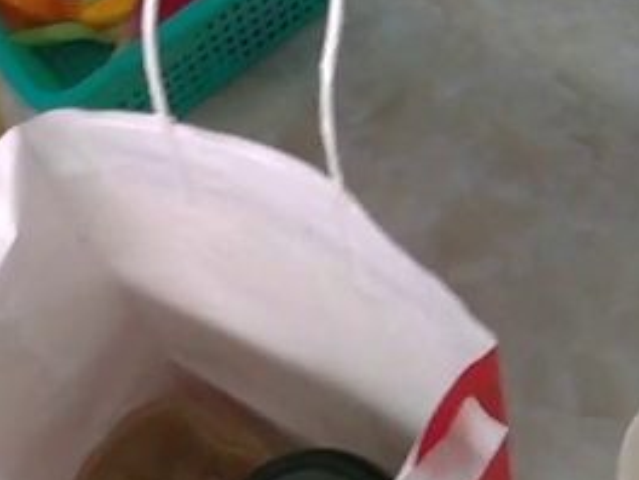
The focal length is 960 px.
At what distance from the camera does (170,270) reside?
0.402 m

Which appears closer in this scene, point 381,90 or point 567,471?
point 567,471

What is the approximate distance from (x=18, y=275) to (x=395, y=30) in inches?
15.60

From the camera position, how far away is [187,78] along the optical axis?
2.161ft

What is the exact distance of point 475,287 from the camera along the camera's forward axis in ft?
1.882

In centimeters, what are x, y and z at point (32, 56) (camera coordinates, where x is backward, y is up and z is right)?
(-68.0, 13.1, -20.6)

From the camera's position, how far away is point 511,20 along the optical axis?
2.217ft

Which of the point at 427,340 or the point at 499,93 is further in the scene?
the point at 499,93

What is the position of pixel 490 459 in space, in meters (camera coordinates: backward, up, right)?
(-0.286, -0.065, 0.050)

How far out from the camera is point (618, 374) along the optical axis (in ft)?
1.734

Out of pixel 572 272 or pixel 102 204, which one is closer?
pixel 102 204

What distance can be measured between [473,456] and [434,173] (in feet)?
1.182

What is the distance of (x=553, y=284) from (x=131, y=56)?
0.283m

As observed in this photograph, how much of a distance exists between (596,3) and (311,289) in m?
0.403

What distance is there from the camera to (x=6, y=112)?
741mm

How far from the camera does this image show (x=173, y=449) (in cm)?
51.4

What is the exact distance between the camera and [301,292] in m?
0.357

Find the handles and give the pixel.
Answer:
(335,18)
